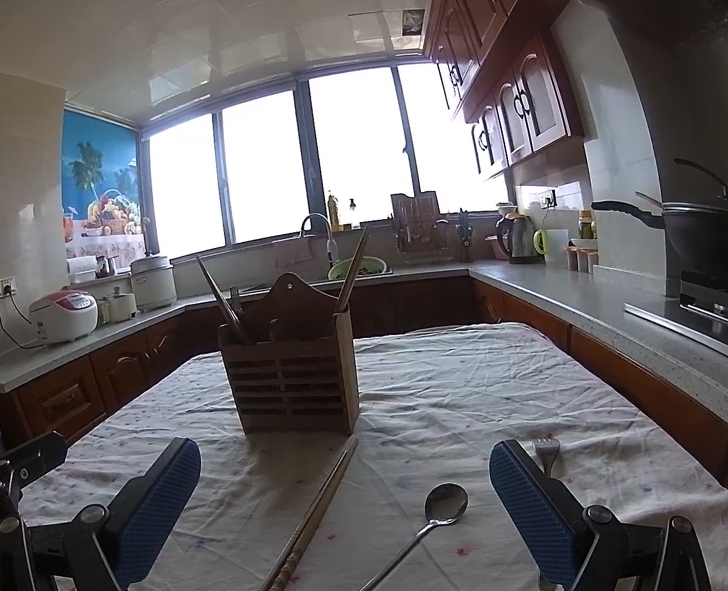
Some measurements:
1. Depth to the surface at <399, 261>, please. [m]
~2.033 m.
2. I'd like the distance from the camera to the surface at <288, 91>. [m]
~2.192 m.
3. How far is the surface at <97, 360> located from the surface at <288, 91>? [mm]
~2143 mm.
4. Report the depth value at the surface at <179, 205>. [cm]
~235.3 cm.
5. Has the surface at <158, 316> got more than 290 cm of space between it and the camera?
No.
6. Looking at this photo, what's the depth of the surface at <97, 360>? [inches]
~39.2 in.
